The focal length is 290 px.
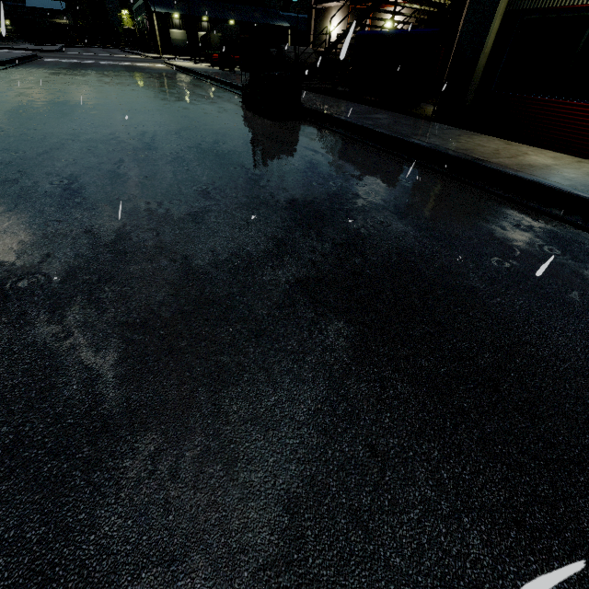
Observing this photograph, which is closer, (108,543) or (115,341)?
(108,543)

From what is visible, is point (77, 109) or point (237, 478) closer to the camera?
point (237, 478)

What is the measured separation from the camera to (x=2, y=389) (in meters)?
1.70

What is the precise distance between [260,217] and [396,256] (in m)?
1.69

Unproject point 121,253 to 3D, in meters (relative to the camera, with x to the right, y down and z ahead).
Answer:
(-1.68, -0.40, 2.88)

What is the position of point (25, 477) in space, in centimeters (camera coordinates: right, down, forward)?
(-126, 85, 137)

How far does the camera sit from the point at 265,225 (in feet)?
11.6

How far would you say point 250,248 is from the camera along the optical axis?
3082 millimetres

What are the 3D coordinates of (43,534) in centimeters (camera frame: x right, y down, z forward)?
(-104, 99, 122)

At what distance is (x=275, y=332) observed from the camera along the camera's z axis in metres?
2.18

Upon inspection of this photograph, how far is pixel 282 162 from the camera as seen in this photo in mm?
5609

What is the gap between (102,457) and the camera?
1.46 metres

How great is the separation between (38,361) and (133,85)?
17.7m

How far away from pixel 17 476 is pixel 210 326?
4.00 ft

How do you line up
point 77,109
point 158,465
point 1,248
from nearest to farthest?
point 158,465 < point 1,248 < point 77,109

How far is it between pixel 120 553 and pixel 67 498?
14.4 inches

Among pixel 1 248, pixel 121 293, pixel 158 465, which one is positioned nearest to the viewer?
pixel 158 465

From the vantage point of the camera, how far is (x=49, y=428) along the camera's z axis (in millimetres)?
1551

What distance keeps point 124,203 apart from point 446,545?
14.4 feet

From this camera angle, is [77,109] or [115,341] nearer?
[115,341]

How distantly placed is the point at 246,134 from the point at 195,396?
23.6 feet

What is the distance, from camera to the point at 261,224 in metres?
3.54

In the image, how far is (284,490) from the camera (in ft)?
4.58
